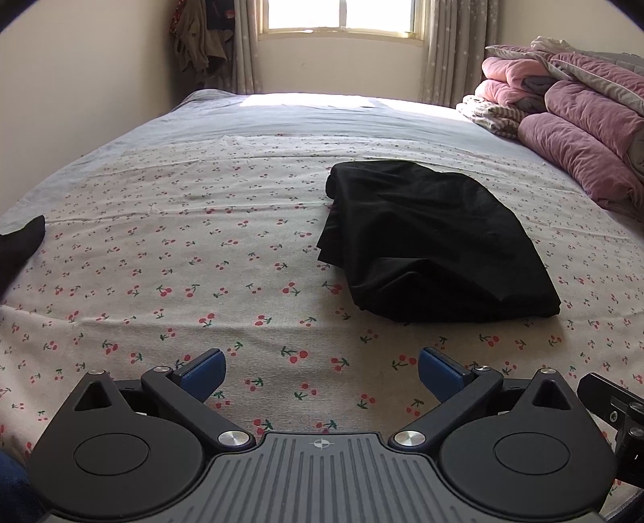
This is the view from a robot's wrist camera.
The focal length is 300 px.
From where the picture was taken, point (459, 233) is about 0.29 m away.
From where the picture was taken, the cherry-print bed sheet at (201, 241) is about 0.31 m away.
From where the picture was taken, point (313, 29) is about 1.80 m away.
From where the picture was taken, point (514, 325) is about 0.22 m away.
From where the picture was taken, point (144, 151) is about 0.59 m away.
